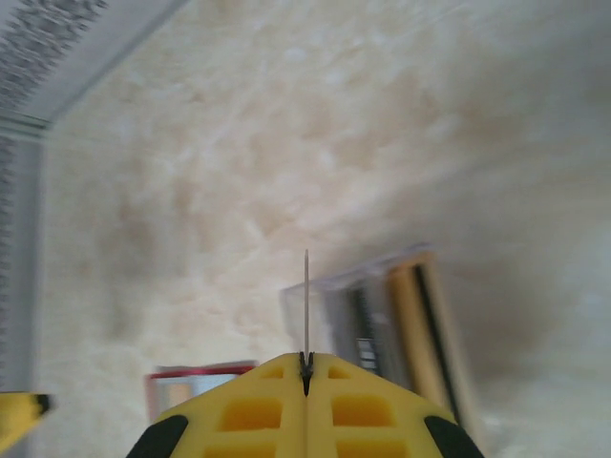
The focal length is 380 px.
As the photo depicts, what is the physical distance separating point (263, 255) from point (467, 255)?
154mm

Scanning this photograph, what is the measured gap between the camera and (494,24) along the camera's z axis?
0.192m

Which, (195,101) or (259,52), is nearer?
(259,52)

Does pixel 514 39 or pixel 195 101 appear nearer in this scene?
pixel 514 39

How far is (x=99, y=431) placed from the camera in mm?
465

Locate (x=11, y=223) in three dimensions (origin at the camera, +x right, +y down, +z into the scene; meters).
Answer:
(-0.558, -0.018, 0.705)

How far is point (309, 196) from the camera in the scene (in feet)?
0.875

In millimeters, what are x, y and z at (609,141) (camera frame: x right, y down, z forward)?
(130, -39, 159)

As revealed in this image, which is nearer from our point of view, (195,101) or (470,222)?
(470,222)

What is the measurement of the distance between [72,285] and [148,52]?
0.355m

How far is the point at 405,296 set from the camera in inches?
6.19

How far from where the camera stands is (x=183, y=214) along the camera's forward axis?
371 millimetres

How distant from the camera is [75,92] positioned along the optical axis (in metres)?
0.602

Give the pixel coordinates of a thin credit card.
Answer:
(305,305)

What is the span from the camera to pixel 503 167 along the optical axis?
18.6 cm

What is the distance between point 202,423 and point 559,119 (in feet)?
0.631

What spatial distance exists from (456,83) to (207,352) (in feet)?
0.933

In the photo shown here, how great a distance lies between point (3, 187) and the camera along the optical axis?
70.3cm
